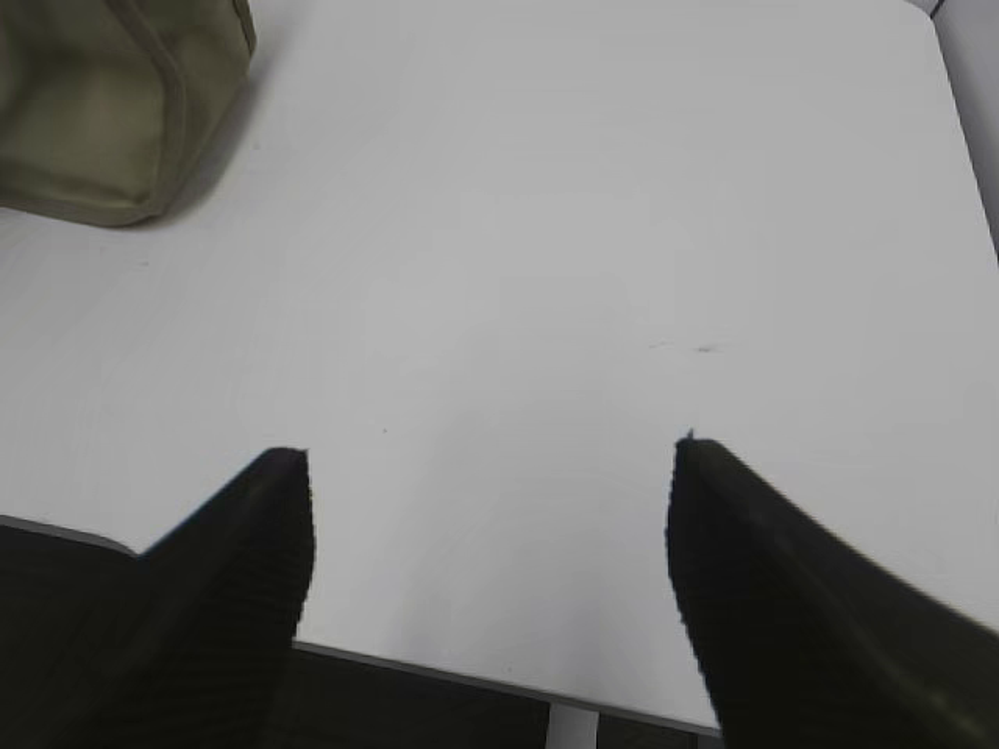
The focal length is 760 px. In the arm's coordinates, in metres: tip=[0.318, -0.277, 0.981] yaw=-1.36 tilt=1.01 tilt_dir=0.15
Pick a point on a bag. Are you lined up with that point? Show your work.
Bag: at (110, 110)
Going straight down, the gripper lands at: (438, 712)
Error right in the picture ≈ -0.172 m
Error up in the picture ≈ 0.270 m
Picture right, in the arm's axes = (cos(yaw), sin(yaw)) = (cos(-1.36), sin(-1.36)) = (0.209, -0.978)
Picture up, in the arm's axes = (-sin(yaw), cos(yaw)) = (0.978, 0.209)
Move = error right * picture right + error up * picture up = -0.172 * (0.209, -0.978) + 0.270 * (0.978, 0.209) = (0.228, 0.225) m
New position = tip + move = (0.318, -0.277) + (0.228, 0.225) = (0.546, -0.052) m
Length of the move = sqrt(0.228^2 + 0.225^2) = 0.320 m
Lined up (within 0.02 m)? 0.320 >= 0.02, so no
